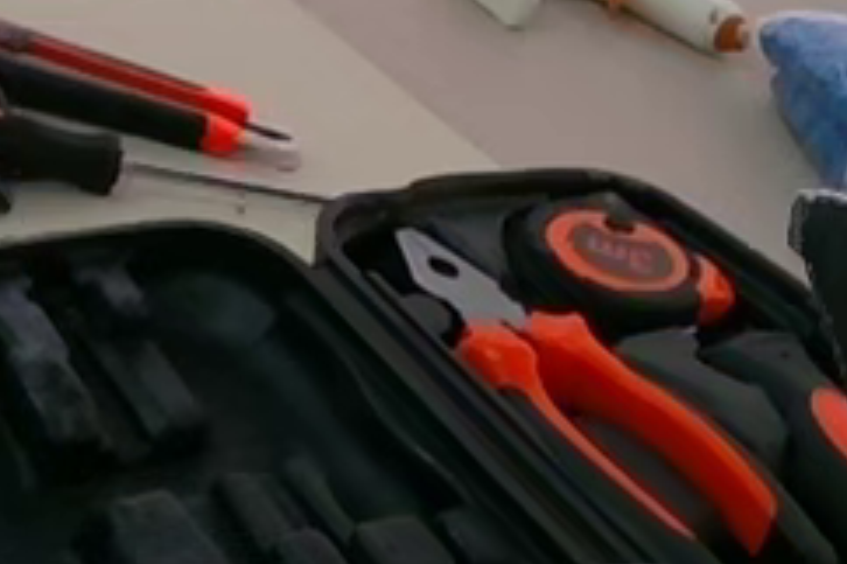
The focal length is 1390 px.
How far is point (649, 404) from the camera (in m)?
0.348
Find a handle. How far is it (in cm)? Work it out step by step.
Location: (586, 376)
Edges: (527, 326), (776, 525)
Apparent size = √((776 − 527)² + (525 − 326)²) = 319 px
Actual size ≈ 7.9 cm
Distance = focal length × actual size / apparent size = 1390 × 7.9 / 319 = 34.4 cm
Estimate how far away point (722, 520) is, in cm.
32.9
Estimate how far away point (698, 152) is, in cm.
58.3
